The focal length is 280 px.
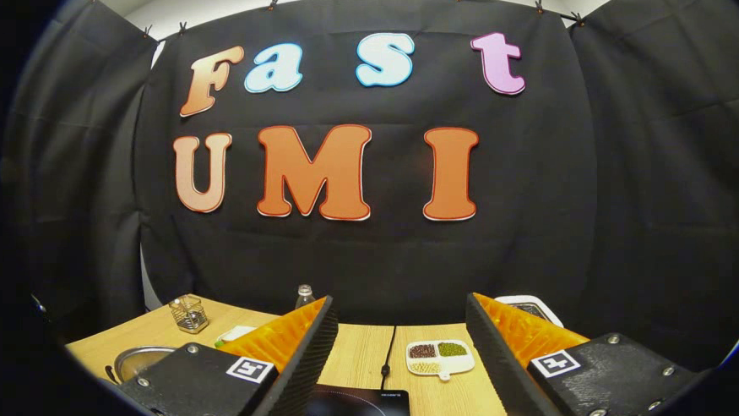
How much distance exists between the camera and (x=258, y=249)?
78.0 cm

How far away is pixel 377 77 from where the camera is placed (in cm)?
71.1

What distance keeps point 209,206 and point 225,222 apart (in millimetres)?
77

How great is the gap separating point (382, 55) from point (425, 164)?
1.357ft

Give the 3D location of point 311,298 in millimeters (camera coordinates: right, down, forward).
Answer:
(-134, 231, 569)

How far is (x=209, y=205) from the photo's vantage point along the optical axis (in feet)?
2.50

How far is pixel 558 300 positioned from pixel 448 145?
702 mm

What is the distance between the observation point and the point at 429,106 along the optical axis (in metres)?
0.70

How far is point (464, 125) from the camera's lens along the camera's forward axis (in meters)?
0.70

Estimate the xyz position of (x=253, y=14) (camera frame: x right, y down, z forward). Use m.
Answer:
(-0.505, -0.853, 0.739)

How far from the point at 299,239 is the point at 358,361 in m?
0.42

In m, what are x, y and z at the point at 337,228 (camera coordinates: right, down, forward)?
(-0.091, 0.067, 0.754)

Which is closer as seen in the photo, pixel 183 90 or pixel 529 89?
pixel 529 89

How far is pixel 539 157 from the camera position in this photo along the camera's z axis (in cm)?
67.7

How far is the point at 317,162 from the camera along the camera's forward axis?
0.74 metres

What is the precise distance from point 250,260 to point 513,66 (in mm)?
1104

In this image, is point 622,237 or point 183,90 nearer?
point 622,237

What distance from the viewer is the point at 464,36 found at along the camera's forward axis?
0.67 m

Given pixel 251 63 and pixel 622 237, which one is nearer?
pixel 622 237

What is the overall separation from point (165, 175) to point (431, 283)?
100.3 centimetres

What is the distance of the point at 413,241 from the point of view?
0.74 metres
